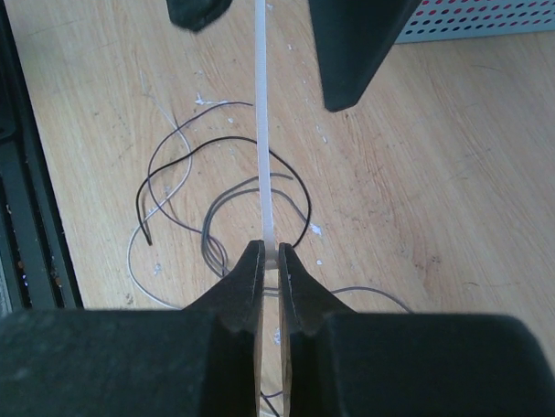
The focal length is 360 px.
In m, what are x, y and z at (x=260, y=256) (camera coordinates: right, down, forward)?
(-0.006, 0.016, 0.122)

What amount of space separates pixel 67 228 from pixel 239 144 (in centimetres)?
20.4

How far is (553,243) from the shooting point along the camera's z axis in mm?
385

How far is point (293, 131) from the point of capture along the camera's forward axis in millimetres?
417

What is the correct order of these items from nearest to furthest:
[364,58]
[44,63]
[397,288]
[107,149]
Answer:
[364,58] → [397,288] → [107,149] → [44,63]

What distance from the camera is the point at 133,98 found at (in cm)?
42.4

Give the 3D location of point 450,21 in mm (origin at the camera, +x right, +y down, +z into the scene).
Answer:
(204, -221, 417)

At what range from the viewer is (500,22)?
42.7cm

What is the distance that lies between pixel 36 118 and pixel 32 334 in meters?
0.47

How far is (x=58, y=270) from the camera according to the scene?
1.213 feet

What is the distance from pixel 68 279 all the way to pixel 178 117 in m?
0.21

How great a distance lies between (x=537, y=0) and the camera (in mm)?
397

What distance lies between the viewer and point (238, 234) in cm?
38.2

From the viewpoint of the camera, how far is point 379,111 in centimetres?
42.6

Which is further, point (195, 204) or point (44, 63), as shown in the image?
point (44, 63)

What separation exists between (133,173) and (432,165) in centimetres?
33.7

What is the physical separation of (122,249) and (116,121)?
15.1 cm

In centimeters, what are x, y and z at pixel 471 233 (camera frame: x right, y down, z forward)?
(21.2, 2.7, 38.7)

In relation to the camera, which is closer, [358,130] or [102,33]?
[358,130]

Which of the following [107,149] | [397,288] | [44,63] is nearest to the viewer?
[397,288]

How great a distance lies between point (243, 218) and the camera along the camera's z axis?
38.8 centimetres

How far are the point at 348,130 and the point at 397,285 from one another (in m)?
0.18

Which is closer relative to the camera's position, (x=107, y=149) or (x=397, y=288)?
(x=397, y=288)
